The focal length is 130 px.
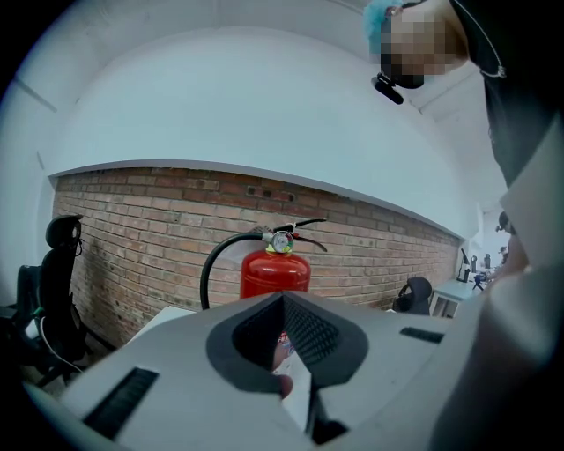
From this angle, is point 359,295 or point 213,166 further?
point 359,295

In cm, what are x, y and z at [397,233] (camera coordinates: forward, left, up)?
(77.6, -83.1, -5.4)

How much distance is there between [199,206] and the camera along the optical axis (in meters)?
0.564

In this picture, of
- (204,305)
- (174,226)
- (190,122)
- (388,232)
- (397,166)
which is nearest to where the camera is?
(204,305)

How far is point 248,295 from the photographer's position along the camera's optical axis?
0.660 feet

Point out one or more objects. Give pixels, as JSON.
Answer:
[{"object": "brick wall", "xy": [132, 237]}]

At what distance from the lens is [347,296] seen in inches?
27.08

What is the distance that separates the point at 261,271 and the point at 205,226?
490mm

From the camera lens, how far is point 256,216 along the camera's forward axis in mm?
610

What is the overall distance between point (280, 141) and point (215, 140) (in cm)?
25.9

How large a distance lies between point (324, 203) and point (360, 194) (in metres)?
0.187

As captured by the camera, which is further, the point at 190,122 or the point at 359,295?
the point at 359,295

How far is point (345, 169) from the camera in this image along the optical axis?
533mm

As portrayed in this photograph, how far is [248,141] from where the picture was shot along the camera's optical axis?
461mm

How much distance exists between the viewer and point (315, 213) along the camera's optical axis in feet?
2.174

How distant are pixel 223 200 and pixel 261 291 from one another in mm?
509

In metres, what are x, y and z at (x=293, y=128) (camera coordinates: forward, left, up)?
(0.490, -0.052, 0.419)

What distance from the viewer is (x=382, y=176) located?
57.7 cm
